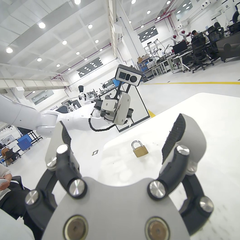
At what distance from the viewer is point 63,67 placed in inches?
216.08

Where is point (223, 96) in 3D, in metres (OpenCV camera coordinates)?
(0.423, -0.094, 0.439)

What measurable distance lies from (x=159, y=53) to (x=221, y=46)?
319.2 cm

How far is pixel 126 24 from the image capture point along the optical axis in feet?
14.422

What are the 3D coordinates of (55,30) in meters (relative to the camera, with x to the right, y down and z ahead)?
(-2.182, -3.027, 3.225)

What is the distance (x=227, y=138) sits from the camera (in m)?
0.278

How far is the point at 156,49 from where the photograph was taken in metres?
5.443

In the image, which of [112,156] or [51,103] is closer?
[112,156]

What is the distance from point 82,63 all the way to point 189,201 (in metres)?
6.565

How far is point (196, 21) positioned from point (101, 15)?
4.485 m

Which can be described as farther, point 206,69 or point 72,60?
point 72,60

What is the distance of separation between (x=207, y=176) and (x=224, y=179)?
0.028 meters

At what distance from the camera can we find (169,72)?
5.175 m

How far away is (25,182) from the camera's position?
2.281 m

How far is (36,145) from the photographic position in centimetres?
443.5

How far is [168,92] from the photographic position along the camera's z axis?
3034 millimetres

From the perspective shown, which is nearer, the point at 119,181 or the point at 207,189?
the point at 207,189

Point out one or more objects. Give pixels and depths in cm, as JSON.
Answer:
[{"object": "small brass padlock", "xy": [140, 149], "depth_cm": 38.6}]
